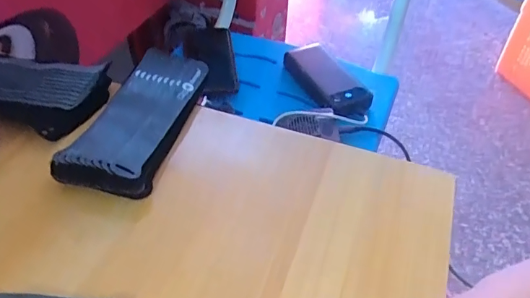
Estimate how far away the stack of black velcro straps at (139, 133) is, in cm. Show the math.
Opposite edges: (162, 51), (92, 188)
True span: about 16.7 cm
Span in the image = sqrt((162 - 92)^2 + (188 - 51)^2) = 154 px
Focal length: about 450 px
Distance from the camera = focal length * true span / span in the image = 450 * 16.7 / 154 = 48.8 cm
